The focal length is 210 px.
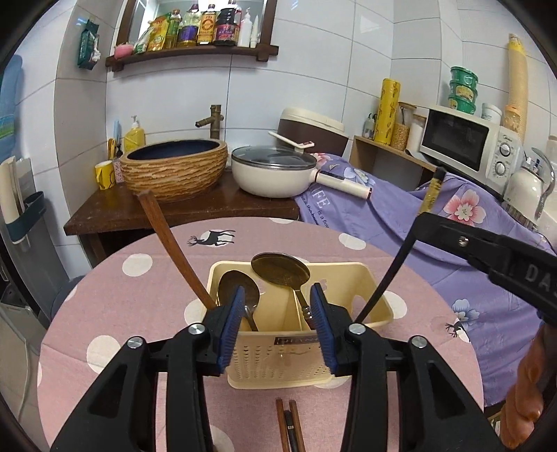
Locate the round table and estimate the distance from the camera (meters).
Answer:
(104, 295), 0.278 meters

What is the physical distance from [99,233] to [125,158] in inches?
9.98

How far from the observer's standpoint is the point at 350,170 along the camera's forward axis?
65.4cm

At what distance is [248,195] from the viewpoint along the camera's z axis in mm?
671

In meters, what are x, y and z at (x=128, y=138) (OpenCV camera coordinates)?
(-0.631, -0.402, 0.670)

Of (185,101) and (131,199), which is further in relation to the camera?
(185,101)

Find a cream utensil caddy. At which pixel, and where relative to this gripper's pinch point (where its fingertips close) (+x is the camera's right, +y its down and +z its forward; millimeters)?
[362,277], offset (81, 8, 60)

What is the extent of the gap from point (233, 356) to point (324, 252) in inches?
13.47

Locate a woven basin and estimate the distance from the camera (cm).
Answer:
[174, 170], 50.6 cm

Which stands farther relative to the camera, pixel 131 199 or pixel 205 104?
pixel 205 104

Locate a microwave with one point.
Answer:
[466,142]

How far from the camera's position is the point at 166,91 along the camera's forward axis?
2.224 ft

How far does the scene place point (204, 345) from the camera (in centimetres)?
7.2

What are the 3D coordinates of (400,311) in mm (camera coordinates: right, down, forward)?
(224, 142, 326)

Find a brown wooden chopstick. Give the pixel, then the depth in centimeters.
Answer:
(166, 243), 10.1 centimeters

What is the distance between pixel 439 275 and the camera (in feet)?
1.644

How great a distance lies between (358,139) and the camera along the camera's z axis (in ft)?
3.385

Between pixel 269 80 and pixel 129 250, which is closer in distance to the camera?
pixel 129 250

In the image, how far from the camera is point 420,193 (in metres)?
0.653

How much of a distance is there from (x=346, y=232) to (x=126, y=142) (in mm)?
938

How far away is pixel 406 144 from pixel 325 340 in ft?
3.654

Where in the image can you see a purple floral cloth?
[420, 270]

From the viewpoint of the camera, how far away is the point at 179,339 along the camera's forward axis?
0.224ft
